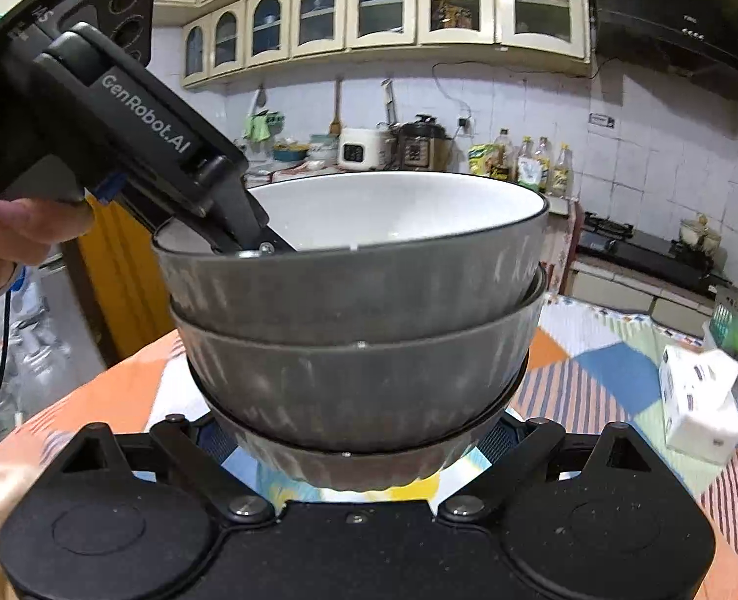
Operator: Depth to point (233, 109), please. I need it in m. Round it.
Robot: Point (233, 109) sits about 2.1 m away.
Operator: camera to point (422, 110) distance pls
I need it in m. Round it.
Robot: I'd estimate 1.6 m.
Operator: Can you tell how far point (309, 90) is from the camera? I need it in m. Round it.
Robot: The camera is 1.8 m from point (309, 90).
Operator: From the camera, how far is point (346, 58)? I need it in m. Round it.
Robot: Roughly 1.5 m from the viewpoint.
Operator: checking depth order, point (274, 161) or point (471, 94) nearer the camera?
Robot: Point (471, 94) is in front.
Operator: Say the depth of point (197, 66). I need it in m. Round it.
Robot: I'd say 1.8 m.
